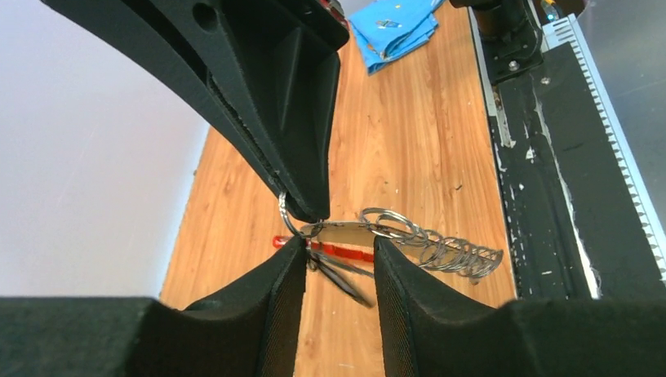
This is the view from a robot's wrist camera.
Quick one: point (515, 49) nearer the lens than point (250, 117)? No.
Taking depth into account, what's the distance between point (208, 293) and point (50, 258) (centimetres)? The direct distance between point (208, 293) and point (50, 258) works out to 29.3 centimetres.
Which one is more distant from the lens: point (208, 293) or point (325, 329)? Between point (208, 293) and point (325, 329), the one lying at greater depth is point (208, 293).
